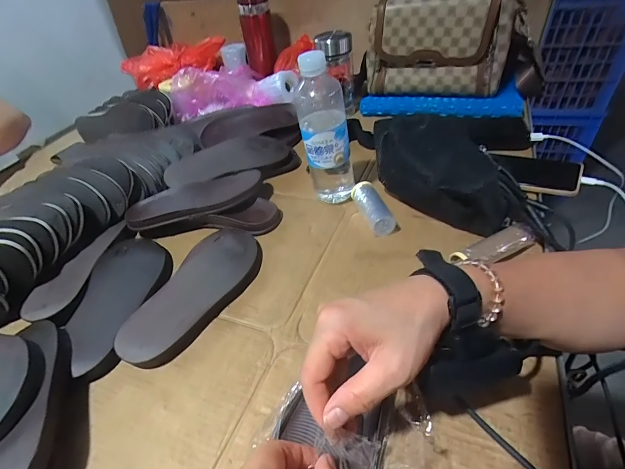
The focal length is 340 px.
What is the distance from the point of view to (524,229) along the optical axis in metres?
0.42

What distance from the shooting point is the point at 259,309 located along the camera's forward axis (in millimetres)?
396

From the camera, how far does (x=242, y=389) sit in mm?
332

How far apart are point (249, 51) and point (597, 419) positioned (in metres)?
1.26

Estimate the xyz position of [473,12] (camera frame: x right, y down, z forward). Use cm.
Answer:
(28.2, -38.9, 60.4)

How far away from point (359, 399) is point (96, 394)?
281 millimetres

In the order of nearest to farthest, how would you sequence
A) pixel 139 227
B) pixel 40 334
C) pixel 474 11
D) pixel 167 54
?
1. pixel 40 334
2. pixel 139 227
3. pixel 474 11
4. pixel 167 54

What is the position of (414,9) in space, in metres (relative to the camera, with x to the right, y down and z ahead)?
(0.189, -0.416, 0.637)

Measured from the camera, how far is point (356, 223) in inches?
19.28

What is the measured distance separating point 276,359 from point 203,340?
86 mm

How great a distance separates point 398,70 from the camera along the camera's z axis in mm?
708

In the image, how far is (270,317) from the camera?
386 millimetres

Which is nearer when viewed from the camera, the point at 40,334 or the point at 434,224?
the point at 40,334

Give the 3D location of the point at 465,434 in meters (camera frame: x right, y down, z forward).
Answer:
(0.125, 0.164, 0.283)

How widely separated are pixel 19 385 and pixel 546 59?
1573mm

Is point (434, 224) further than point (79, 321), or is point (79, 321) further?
point (434, 224)

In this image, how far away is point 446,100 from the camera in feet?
2.27

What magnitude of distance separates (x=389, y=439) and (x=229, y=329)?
193 millimetres

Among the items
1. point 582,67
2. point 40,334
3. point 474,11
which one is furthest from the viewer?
point 582,67

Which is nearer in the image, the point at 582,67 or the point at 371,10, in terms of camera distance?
the point at 371,10

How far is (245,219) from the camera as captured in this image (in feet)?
1.67

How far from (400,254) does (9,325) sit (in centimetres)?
49.0

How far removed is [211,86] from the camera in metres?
0.72
